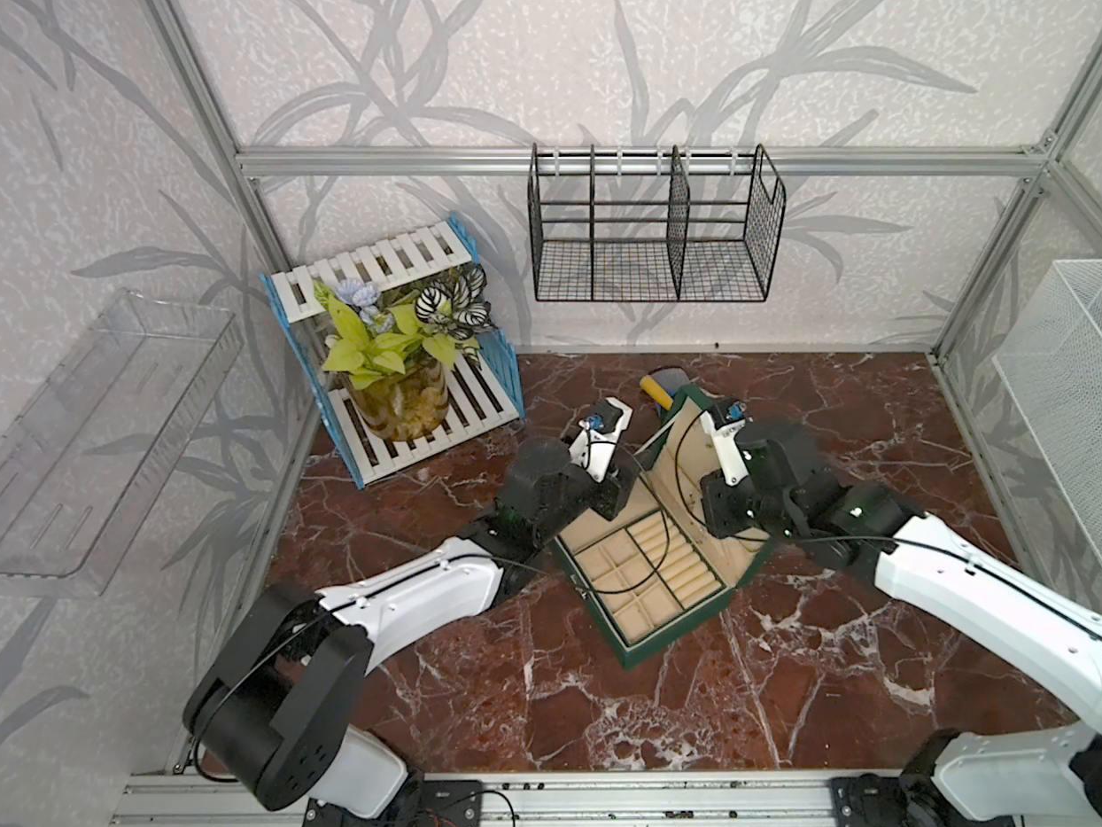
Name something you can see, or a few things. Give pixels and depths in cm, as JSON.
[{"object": "yellow handled brush", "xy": [662, 384], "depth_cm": 115.4}, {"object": "white blue slatted crate", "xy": [485, 393], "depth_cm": 114.2}, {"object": "black wire basket", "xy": [605, 225], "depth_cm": 108.1}, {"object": "potted plant glass vase", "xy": [395, 352], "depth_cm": 88.1}]
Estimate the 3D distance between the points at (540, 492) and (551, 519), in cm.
5.9
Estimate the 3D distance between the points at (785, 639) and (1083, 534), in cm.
37.7
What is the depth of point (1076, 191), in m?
0.90
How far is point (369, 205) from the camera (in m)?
1.03
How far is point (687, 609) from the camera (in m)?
0.85
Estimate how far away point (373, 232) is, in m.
1.08
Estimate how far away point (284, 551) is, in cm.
97.0
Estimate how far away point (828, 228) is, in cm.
108.2
